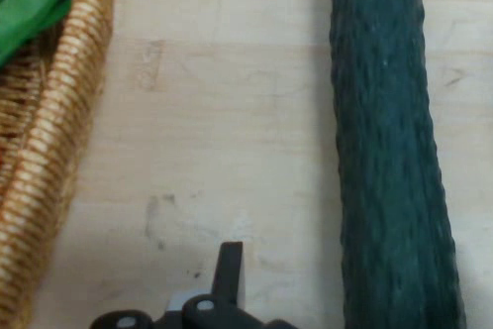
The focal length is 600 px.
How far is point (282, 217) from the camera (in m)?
0.237
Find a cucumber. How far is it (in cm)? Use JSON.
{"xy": [391, 160], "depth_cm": 20.9}
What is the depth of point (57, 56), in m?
0.168
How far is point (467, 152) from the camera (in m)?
0.246
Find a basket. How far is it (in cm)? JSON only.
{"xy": [45, 170], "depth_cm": 16.2}
